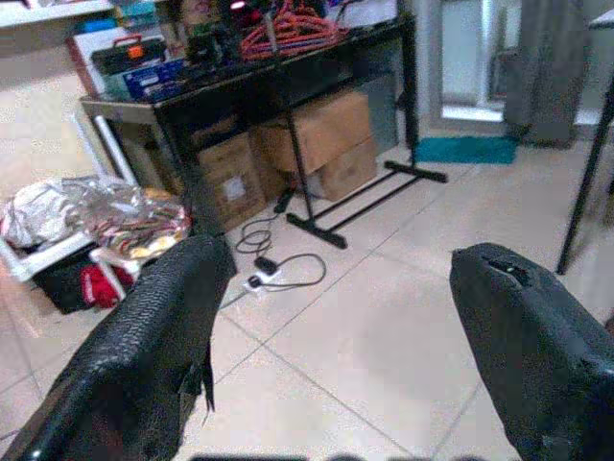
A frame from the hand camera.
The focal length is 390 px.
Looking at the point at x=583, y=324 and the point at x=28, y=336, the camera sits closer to the point at x=583, y=324.
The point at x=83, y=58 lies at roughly 1.41 m from the camera.
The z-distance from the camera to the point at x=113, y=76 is 1.37 m.
